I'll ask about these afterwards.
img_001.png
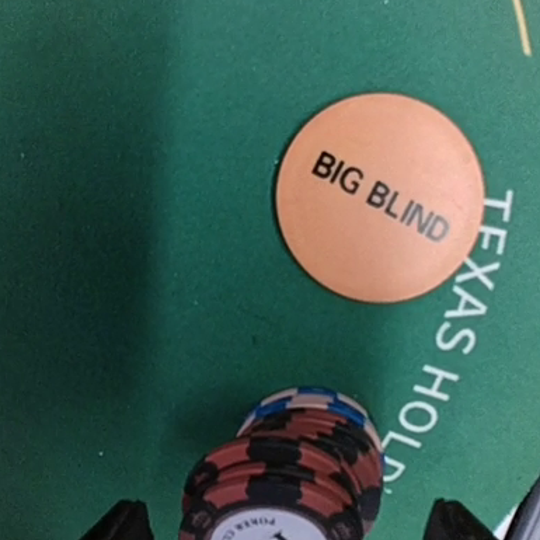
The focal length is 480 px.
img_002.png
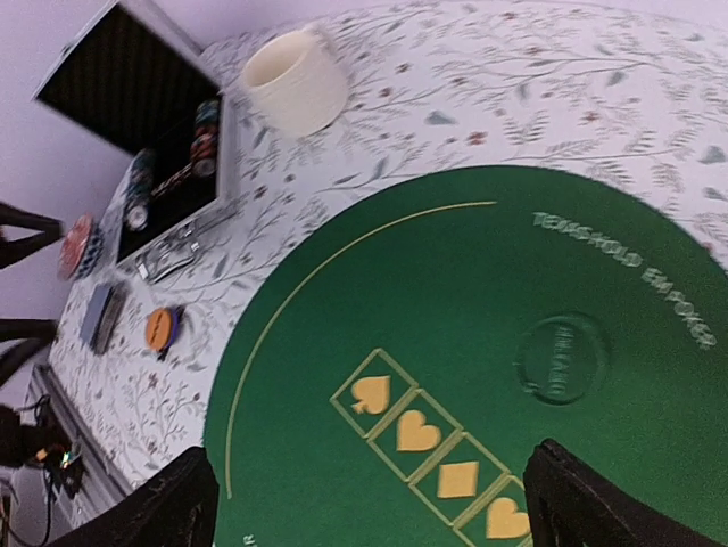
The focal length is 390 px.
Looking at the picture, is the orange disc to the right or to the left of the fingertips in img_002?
left
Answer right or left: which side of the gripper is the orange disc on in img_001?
right
